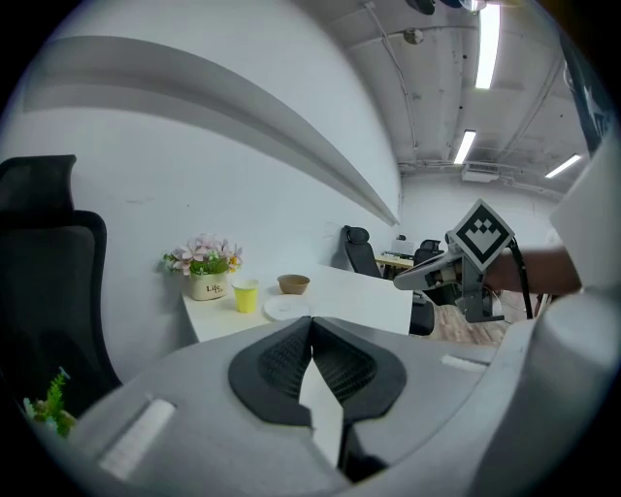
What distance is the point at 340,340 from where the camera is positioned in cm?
7.4

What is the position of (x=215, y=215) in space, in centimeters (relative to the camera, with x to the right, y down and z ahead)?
(-34.1, -11.2, 47.0)

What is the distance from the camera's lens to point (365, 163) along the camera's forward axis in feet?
3.87

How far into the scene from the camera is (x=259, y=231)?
625 millimetres

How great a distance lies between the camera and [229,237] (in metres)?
0.52

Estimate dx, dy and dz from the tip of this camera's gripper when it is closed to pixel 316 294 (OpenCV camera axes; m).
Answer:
(0.015, 0.118, 0.397)

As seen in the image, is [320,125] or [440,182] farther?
[440,182]

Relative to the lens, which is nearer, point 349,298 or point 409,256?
point 349,298

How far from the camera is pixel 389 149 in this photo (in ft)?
7.49

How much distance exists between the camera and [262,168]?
23.18 inches

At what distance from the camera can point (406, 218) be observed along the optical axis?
3.76m

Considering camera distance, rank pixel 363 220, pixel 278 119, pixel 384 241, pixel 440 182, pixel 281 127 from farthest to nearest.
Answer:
1. pixel 440 182
2. pixel 384 241
3. pixel 363 220
4. pixel 281 127
5. pixel 278 119

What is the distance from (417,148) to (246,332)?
13.637 ft

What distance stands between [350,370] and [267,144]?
2.564 feet

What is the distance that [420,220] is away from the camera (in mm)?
3525

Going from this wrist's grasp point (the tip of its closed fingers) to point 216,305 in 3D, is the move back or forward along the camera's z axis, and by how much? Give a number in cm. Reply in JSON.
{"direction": "forward", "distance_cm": 24.9}

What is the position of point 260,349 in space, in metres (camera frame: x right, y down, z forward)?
(-0.025, 0.051, 0.061)

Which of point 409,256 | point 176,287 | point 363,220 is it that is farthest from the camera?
point 409,256

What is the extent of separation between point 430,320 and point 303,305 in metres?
0.93

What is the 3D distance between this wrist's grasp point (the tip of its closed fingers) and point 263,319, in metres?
0.28

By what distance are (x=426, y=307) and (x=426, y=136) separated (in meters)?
3.52

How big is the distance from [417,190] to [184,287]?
5.09 m

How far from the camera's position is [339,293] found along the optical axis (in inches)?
20.70

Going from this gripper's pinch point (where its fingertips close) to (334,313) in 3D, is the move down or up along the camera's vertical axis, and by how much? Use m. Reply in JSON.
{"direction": "down", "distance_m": 0.133}

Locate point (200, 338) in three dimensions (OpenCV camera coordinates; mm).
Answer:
(-222, 185, 225)

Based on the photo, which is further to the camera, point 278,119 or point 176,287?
point 278,119

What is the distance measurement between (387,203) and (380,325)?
7.453ft
